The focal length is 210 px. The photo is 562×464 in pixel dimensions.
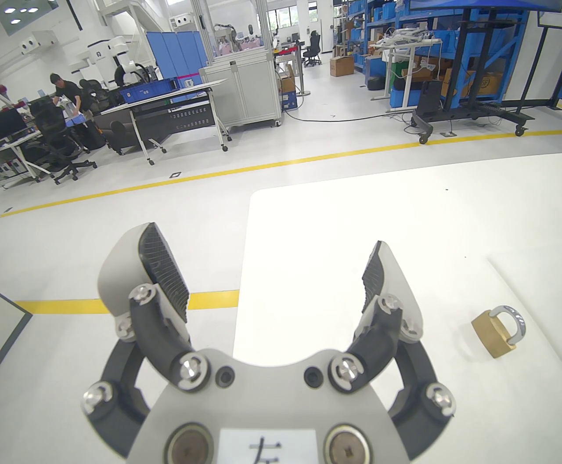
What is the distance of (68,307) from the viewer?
1352mm

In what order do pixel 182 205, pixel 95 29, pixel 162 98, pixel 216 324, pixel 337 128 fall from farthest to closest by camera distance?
pixel 95 29, pixel 337 128, pixel 162 98, pixel 182 205, pixel 216 324

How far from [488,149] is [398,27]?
9.113 ft

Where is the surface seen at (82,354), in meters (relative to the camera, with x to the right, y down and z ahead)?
(-1.084, 0.689, 1.105)

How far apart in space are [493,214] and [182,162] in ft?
9.969

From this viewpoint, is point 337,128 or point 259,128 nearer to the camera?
point 337,128

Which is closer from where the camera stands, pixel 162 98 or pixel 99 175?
pixel 162 98

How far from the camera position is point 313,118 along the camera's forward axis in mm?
3223

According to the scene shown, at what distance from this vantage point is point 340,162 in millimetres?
2114

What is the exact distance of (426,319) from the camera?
0.256 meters

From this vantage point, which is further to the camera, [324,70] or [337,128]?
[324,70]

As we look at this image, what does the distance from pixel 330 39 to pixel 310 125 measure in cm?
593.6

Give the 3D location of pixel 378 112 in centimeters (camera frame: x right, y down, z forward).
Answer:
(152.3, -175.1, 297.5)

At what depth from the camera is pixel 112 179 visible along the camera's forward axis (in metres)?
2.777

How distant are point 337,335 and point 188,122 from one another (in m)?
3.392

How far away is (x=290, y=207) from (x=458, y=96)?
3.099 metres

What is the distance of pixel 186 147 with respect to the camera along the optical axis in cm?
314.6

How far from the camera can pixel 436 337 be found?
0.241 m

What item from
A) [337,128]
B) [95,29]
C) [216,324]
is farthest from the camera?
[95,29]

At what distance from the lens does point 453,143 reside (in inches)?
78.69

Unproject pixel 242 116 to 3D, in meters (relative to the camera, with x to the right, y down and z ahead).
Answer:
(-0.481, -1.805, 3.229)

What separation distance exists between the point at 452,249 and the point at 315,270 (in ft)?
0.717

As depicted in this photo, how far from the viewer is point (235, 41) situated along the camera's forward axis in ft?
8.848
